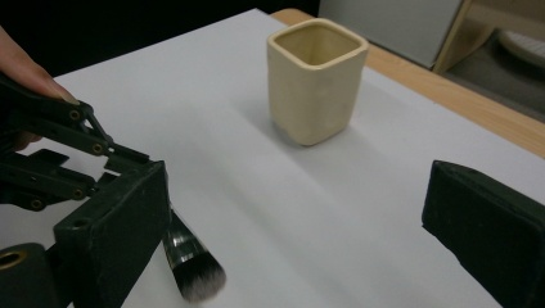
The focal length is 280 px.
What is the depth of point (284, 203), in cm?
27.7
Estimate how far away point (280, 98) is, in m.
0.30
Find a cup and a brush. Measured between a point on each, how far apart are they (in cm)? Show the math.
Cup: at (316, 51), depth ≈ 32.1 cm
Brush: at (197, 270), depth ≈ 22.2 cm
Gap in the image plane ≈ 23.8 cm
Depth gap = 32.1 - 22.2 = 9.9 cm
Distance = √(gap in the image plane² + depth gap²) = √(23.8² + 9.9²) = 25.8 cm
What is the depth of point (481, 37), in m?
1.55
